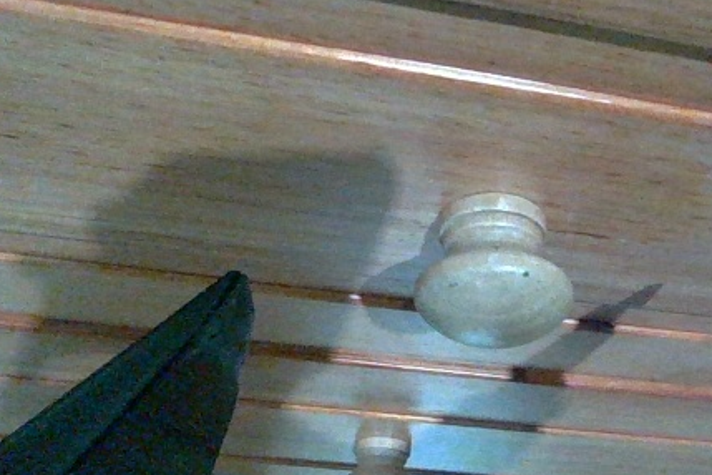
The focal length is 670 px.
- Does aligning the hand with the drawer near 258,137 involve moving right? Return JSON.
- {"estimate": false}
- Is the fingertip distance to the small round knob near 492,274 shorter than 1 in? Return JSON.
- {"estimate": true}
